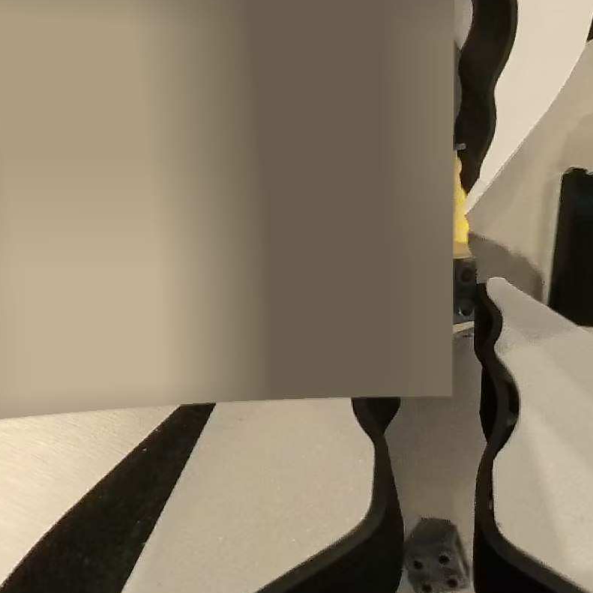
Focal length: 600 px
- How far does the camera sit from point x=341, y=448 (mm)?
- 82 millimeters.
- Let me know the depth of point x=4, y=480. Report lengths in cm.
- 16.1 centimeters.
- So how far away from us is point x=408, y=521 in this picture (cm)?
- 17.7 centimeters.
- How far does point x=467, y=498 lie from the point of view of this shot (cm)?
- 17.9 centimeters.
